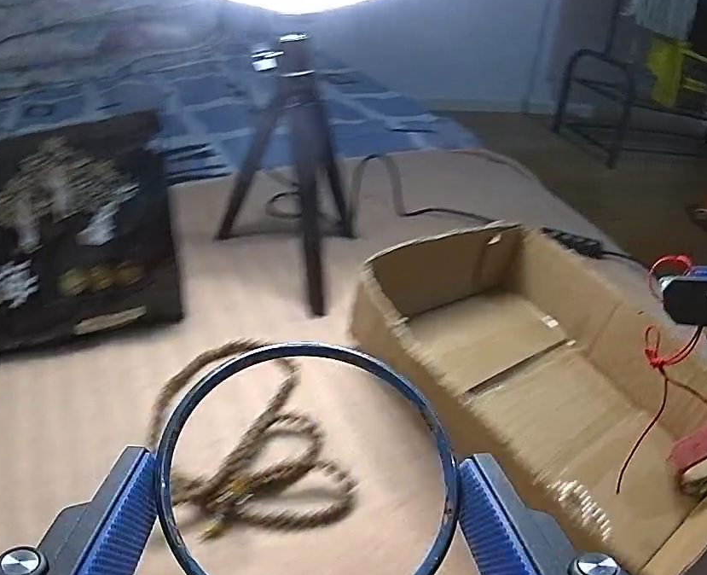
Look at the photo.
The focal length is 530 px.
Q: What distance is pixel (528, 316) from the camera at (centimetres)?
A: 40.4
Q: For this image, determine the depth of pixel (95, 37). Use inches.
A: 34.6
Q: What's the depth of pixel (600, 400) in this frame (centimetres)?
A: 34.1
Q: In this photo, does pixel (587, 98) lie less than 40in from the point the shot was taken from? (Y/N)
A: N
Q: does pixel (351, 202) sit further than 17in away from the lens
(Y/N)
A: Y
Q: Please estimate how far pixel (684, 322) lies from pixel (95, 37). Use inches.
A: 42.6
